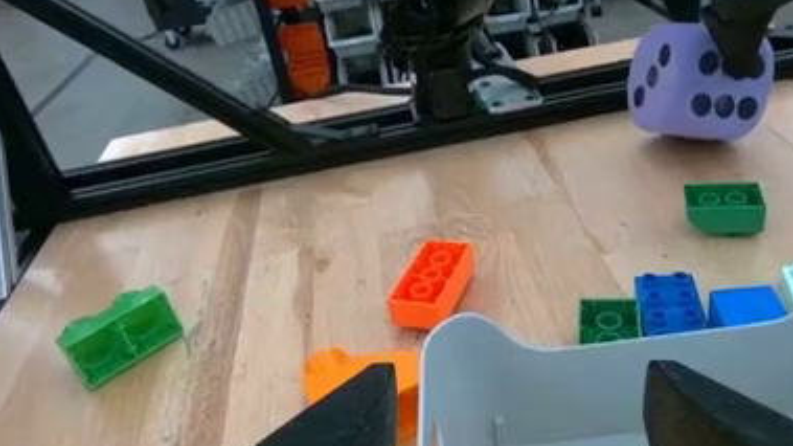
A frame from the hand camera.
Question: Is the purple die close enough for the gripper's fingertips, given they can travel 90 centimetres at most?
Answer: Yep

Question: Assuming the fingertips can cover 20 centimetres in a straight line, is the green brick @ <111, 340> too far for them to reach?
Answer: Yep

